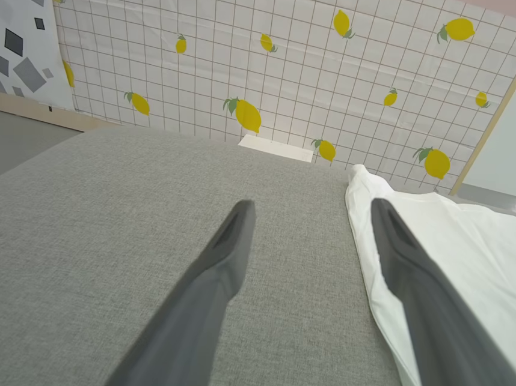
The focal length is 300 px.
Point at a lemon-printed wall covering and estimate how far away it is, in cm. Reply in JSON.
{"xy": [359, 71], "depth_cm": 75.8}
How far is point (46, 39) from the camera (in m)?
0.804
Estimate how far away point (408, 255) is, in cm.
8.4
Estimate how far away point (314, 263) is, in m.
0.239
